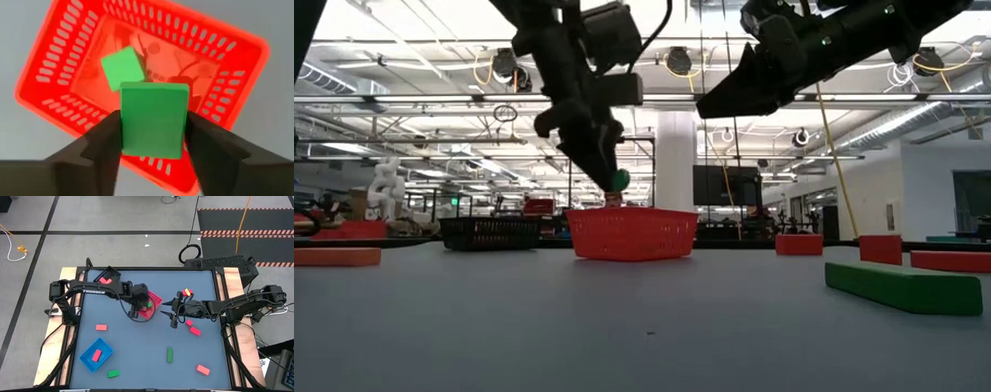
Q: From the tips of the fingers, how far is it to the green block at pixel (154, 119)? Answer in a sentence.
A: It's 0.016 meters.
